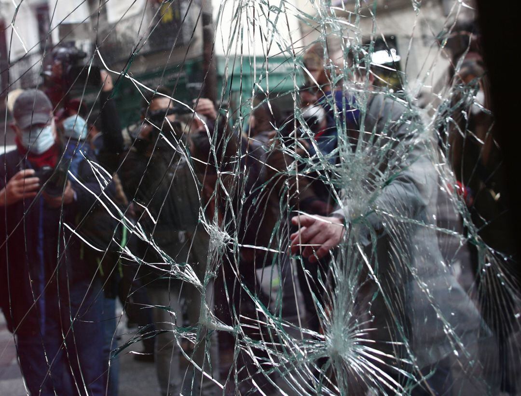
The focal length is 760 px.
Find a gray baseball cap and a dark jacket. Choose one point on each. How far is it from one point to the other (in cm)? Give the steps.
Gray baseball cap: pixel (32, 109), depth ≈ 365.7 cm
Dark jacket: pixel (165, 207), depth ≈ 340.4 cm
Offset in the image plane ≈ 81.8 cm
Depth offset = 365.7 - 340.4 = 25.3 cm
Distance = √(offset in the image plane² + depth offset²) = √(81.8² + 25.3²) = 85.6 cm
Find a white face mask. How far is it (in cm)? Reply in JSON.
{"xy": [38, 138], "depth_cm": 364.8}
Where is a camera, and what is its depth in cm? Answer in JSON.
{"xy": [73, 67], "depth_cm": 357.7}
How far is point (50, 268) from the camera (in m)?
3.600
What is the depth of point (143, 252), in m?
3.421
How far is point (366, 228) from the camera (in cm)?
303.4
